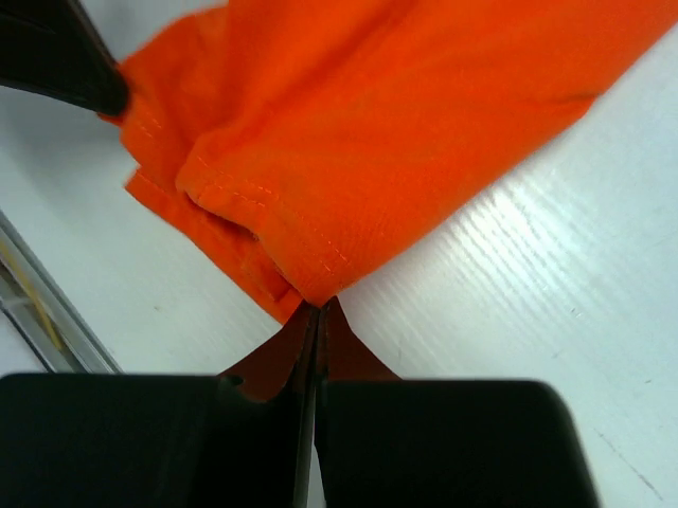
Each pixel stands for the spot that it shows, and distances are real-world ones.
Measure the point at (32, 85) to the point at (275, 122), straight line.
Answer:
Looks like 9.5 cm.
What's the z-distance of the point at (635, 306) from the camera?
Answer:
Depth: 17.0 cm.
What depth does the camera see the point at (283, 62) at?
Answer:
18.9 cm.
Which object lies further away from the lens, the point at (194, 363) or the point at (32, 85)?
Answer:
The point at (194, 363).
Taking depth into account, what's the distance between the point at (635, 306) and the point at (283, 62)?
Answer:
It comes to 18.5 cm.
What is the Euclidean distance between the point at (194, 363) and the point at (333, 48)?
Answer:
Around 16.2 cm, point to point.
